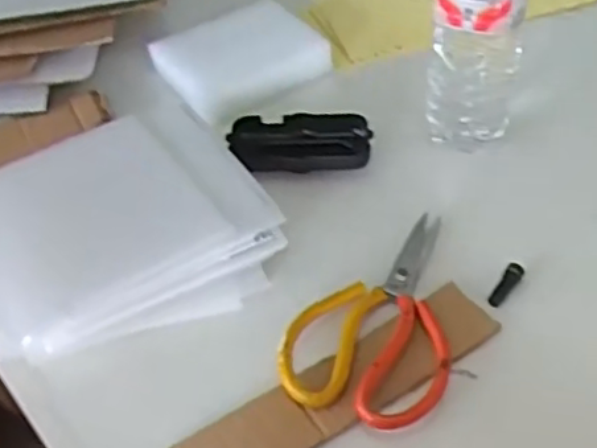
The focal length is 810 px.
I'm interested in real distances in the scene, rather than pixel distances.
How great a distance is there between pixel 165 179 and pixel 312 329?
0.163m

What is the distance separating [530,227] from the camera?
0.581 m

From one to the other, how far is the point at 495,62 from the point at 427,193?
0.110 meters

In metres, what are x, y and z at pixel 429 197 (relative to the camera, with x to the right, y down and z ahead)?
(0.100, -0.020, 0.608)

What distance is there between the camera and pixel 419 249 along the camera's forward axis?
0.567 meters

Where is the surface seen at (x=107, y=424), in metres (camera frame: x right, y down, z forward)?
(-0.112, 0.119, 0.483)

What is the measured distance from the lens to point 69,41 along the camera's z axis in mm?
716

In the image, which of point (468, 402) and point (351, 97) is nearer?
point (468, 402)

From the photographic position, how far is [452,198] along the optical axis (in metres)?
0.607

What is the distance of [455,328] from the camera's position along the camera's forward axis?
515 mm

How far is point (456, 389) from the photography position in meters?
0.488

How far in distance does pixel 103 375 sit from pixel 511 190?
327mm

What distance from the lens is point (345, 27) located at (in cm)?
76.0

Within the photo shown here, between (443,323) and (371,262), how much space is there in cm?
7.4

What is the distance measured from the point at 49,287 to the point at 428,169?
0.290m

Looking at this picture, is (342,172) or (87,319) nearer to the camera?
(87,319)

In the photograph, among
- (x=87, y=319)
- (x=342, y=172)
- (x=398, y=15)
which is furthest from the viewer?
(x=398, y=15)

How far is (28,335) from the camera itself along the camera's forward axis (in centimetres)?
50.7

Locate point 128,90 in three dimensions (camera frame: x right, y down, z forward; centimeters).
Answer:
(-14.5, -11.4, 70.9)

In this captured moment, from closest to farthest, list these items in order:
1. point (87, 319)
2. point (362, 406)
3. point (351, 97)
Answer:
point (362, 406)
point (87, 319)
point (351, 97)

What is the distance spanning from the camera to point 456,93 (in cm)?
61.8

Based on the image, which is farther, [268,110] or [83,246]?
[268,110]

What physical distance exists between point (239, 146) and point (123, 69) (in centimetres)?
15.7
